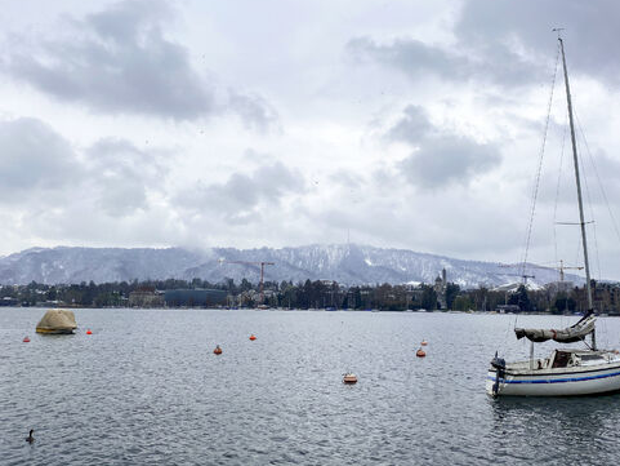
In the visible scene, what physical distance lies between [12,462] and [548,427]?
40.6 metres

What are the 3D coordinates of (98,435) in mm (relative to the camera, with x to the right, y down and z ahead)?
(-15956, 15385, 40111)

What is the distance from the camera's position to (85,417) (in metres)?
45.9

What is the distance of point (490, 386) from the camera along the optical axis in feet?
185

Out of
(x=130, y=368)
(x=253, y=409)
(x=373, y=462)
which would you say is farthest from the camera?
(x=130, y=368)

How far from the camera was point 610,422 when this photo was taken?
4568 cm

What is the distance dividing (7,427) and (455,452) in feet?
113

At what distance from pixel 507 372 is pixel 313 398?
829 inches

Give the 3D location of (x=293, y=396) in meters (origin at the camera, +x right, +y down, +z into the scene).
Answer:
(-1.77, 17.98, 56.92)

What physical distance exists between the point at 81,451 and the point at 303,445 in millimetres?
15110

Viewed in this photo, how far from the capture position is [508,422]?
45.3m

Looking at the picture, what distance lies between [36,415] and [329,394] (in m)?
28.8

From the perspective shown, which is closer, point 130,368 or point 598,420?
point 598,420

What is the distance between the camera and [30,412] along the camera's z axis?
4741cm

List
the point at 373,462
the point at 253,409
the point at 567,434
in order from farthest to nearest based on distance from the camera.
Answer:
the point at 253,409 → the point at 567,434 → the point at 373,462

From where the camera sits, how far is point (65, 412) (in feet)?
157

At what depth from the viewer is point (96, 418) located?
150 ft

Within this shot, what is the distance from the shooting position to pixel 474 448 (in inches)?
1462

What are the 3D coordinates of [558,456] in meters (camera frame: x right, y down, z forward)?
(17.51, 15.72, 35.69)

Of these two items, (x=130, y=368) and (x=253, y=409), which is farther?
(x=130, y=368)

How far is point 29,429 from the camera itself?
4167 centimetres

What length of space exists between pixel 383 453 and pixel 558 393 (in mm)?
29228

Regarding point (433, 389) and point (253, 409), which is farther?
point (433, 389)
